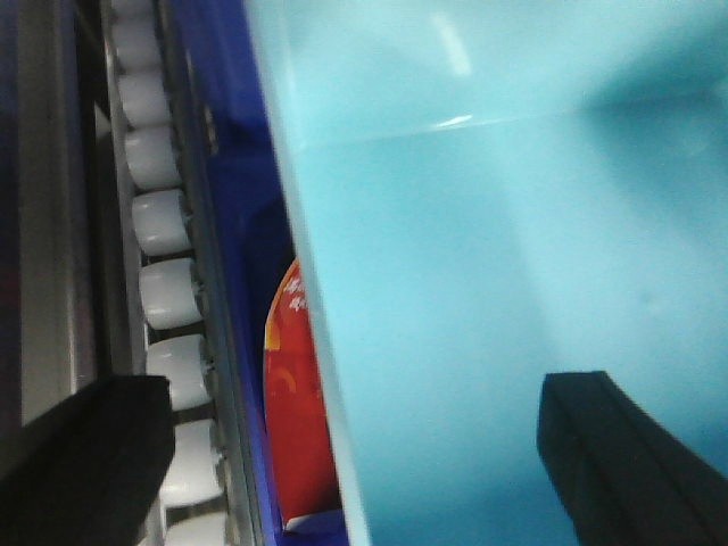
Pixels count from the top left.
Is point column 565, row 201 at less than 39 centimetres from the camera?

Yes

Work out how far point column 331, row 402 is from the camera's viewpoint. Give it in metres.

0.129 metres

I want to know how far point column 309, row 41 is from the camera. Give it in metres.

0.217 metres

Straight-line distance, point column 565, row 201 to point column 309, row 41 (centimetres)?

14.0 centimetres

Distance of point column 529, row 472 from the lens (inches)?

9.1 inches

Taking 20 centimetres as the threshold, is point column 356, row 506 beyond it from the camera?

No

